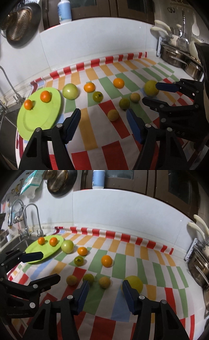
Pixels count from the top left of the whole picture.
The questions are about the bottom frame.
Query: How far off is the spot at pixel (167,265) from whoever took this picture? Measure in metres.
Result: Approximately 0.266 m.
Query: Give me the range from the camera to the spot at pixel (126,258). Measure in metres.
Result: About 0.281 m from the camera.
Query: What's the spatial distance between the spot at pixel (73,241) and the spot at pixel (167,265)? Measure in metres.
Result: It comes to 0.432 m.
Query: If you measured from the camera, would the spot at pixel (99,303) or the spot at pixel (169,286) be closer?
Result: Should be the spot at pixel (99,303).
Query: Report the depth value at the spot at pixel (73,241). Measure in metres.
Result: 0.345 m.
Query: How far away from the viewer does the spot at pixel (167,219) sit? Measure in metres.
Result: 0.263 m or so.
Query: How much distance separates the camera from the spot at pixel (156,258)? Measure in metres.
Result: Estimated at 0.301 m.
